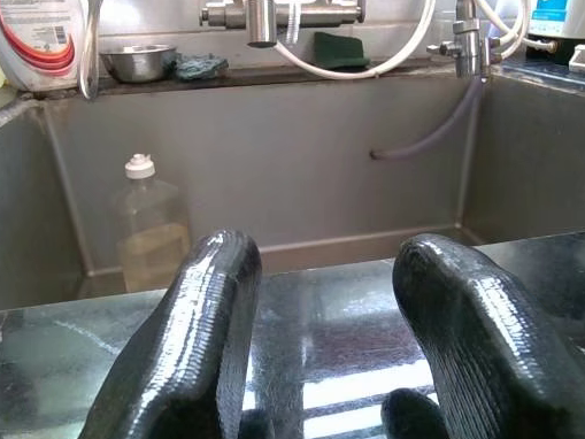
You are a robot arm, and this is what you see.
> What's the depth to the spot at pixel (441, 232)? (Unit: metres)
0.646m, roughly.
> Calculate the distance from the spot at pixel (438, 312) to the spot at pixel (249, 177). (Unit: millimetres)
It comes to 502mm.
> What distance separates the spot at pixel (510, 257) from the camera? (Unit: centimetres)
About 15.4cm from the camera.
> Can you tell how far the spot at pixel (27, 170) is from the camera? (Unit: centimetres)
Depth: 43.6cm.
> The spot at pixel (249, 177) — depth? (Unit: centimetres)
Around 57.2cm.
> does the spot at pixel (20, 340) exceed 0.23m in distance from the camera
no
